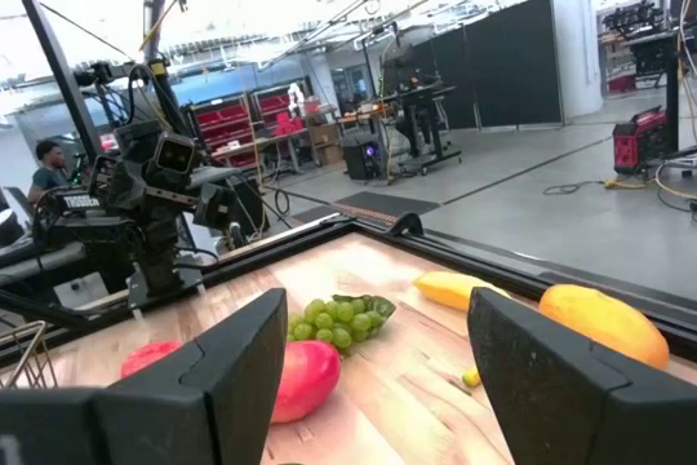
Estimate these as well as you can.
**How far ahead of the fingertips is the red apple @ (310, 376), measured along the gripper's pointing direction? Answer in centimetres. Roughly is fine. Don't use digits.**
nineteen centimetres

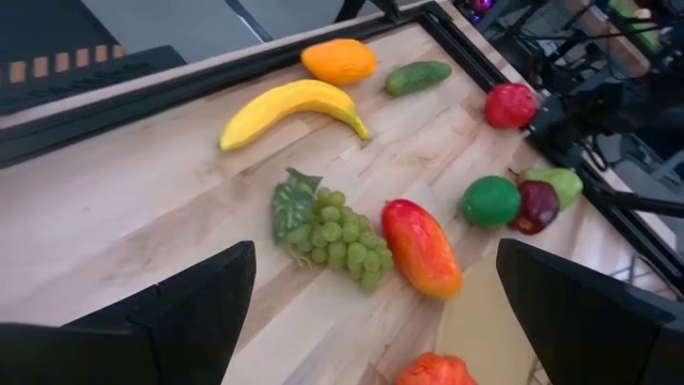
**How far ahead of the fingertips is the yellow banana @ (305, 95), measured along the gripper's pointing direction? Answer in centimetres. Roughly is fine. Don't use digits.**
thirty-three centimetres

